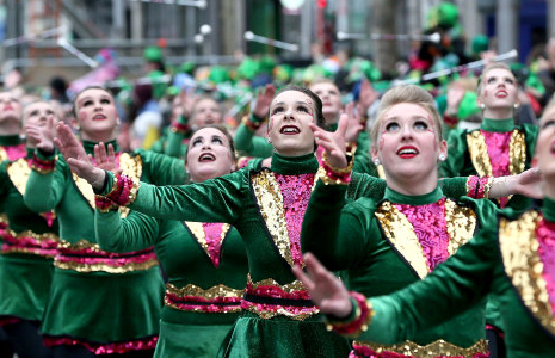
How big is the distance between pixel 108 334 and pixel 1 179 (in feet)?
7.70

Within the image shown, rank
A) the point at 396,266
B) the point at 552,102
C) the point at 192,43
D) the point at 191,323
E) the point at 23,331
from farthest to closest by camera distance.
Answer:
the point at 192,43
the point at 23,331
the point at 191,323
the point at 396,266
the point at 552,102

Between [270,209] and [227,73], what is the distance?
67.7ft

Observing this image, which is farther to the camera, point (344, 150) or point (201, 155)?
point (201, 155)

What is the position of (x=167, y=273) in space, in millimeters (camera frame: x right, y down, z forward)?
(-482, 416, 13020)

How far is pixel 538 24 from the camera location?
55241 millimetres

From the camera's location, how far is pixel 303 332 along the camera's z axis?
11.3m

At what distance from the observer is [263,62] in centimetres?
3284

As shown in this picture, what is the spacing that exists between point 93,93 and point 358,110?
3.40 m

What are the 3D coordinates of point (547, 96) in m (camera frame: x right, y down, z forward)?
(1.98, -0.61, 21.78)

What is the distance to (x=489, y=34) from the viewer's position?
55.1 meters

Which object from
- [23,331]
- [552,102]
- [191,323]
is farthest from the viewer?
[23,331]

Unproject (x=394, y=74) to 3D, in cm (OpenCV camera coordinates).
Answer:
(122, -109, 3105)

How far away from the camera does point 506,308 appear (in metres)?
8.33

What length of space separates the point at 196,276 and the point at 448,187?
127 cm

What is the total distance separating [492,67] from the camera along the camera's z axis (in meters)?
15.7

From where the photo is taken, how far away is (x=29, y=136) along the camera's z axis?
47.8 feet

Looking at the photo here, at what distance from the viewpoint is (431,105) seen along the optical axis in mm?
10281

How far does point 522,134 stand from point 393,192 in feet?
18.4

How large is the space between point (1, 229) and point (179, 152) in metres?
1.30

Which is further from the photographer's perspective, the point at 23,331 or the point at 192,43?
the point at 192,43

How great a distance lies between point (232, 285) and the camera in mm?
12829

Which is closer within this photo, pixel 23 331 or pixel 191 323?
pixel 191 323
